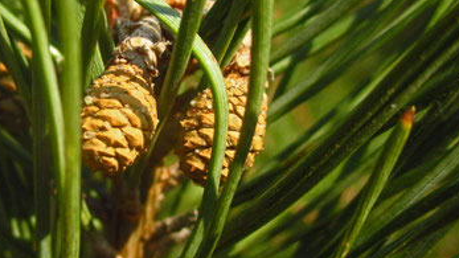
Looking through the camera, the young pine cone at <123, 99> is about 8.2 centimeters away.
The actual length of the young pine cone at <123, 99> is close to 1.5 centimeters.
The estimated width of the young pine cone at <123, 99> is 0.7 centimeters.
